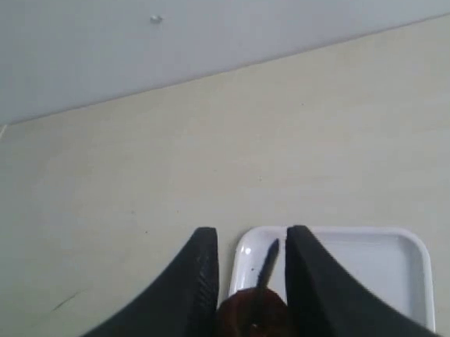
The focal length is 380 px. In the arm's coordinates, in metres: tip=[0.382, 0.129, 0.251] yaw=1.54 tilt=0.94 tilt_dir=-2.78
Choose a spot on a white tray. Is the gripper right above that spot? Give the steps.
White tray: pixel (387, 258)
Spot straight below the gripper: (391, 320)
Offset right in the image ≈ 0.004 m
Offset up in the image ≈ 0.052 m
Image right, in the arm's axes = (cos(yaw), sin(yaw)) = (cos(1.54), sin(1.54)) = (0.031, 1.000)
Image up, in the arm's axes = (-sin(yaw), cos(yaw)) = (-1.000, 0.031)
Move = offset right * image right + offset up * image up = 0.004 * (0.031, 1.000) + 0.052 * (-1.000, 0.031) = (-0.052, 0.006) m
Target = tip + move = (0.382, 0.129) + (-0.052, 0.006) = (0.330, 0.135) m
Length of the move = sqrt((-0.052)^2 + 0.006^2) = 0.052 m
Lined up (within 0.02 m)? 0.052 >= 0.02, so no
